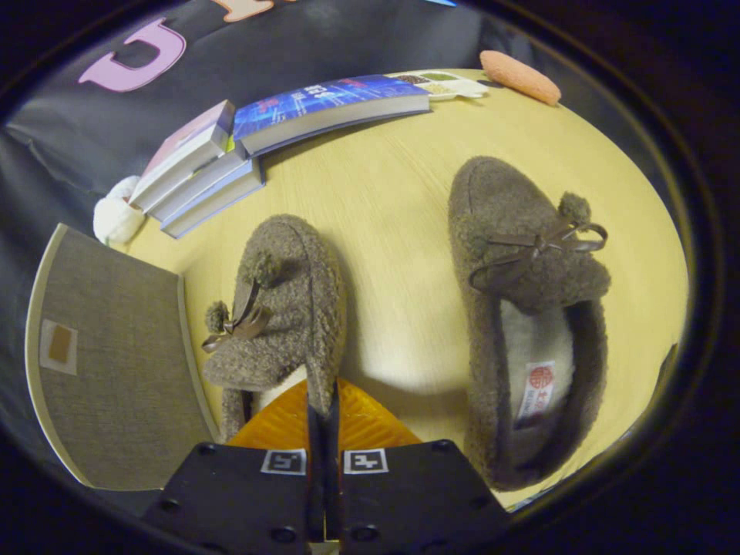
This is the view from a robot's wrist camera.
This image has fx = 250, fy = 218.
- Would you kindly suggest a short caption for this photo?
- Gripper reaching for a fuzzy slipper
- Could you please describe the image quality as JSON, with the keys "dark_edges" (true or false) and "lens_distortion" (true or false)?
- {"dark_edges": true, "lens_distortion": true}
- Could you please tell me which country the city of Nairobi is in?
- Kenya
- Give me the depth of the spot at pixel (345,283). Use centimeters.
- ~19.9 centimeters
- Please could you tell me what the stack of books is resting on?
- A light wooden table
